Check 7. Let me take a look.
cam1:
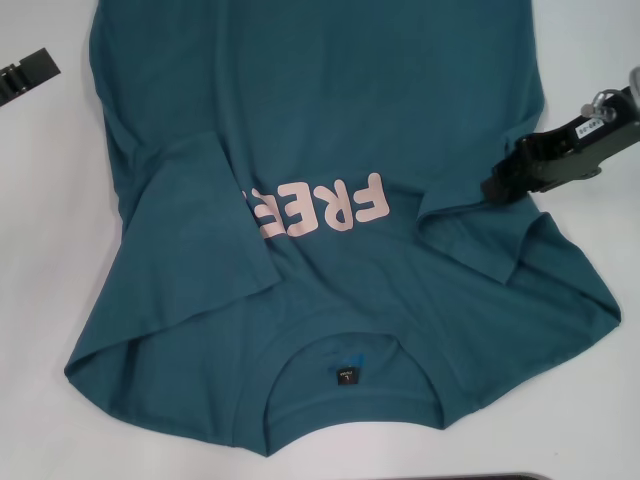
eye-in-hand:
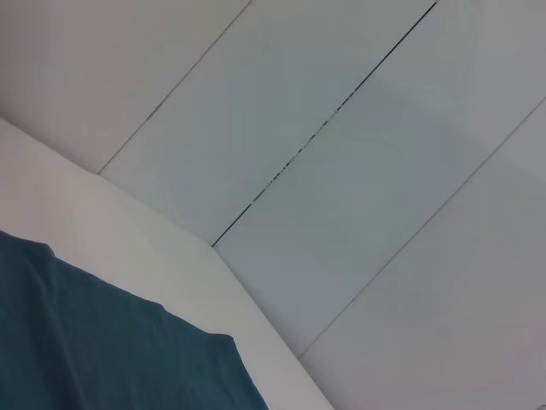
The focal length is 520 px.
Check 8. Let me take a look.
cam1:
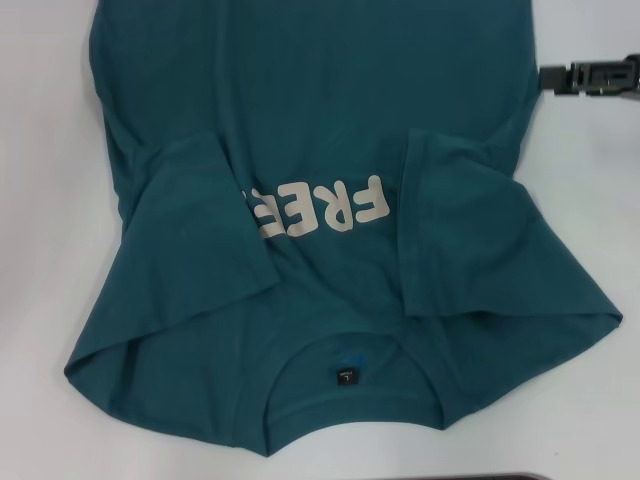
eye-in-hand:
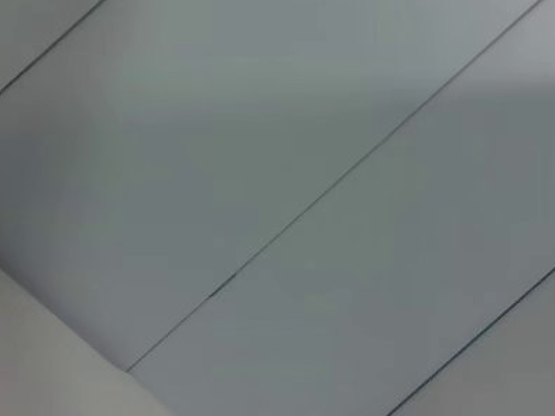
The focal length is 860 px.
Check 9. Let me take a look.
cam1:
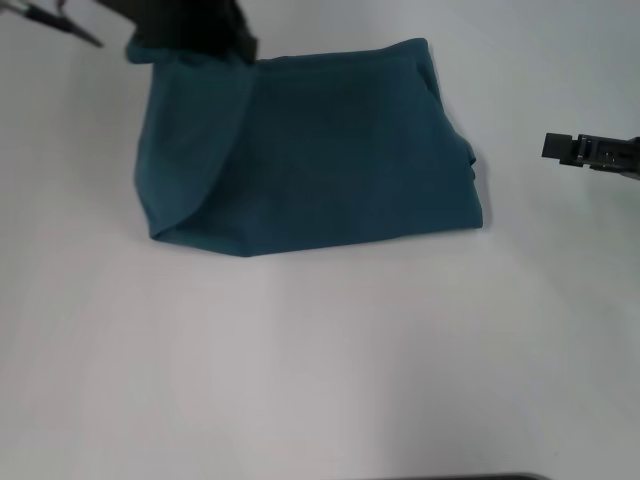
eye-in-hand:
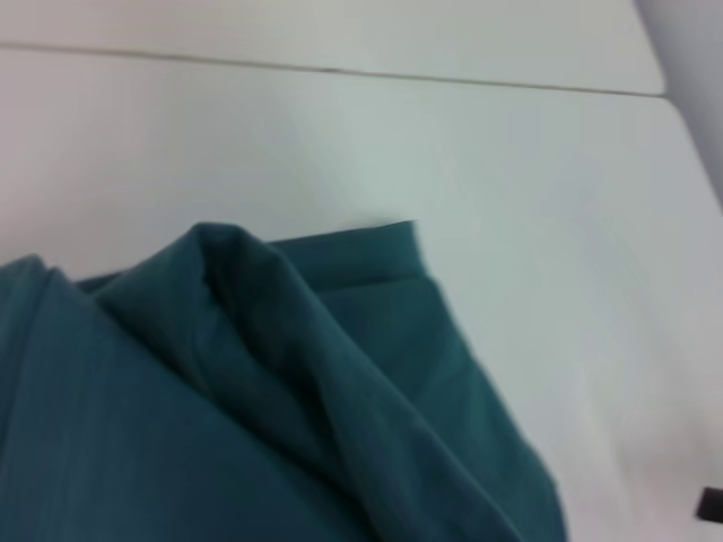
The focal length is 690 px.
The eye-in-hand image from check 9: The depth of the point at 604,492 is 474mm.
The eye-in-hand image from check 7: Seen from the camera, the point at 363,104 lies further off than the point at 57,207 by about 498mm.
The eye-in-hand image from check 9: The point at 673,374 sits 568mm from the camera.
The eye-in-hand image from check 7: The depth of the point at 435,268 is 1003mm.
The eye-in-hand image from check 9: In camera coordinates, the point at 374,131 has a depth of 464mm.
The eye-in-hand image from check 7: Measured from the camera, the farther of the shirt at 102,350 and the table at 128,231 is the table.
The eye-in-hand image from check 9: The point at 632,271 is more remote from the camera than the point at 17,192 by 267mm.
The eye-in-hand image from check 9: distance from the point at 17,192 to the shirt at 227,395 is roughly 134mm
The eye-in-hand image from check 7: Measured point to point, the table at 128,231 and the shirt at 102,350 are 401mm apart.
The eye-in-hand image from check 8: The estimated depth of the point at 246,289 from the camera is 1132mm.
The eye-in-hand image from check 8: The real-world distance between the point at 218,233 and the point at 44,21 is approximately 343mm.
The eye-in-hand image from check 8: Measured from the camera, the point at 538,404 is 1200mm away.
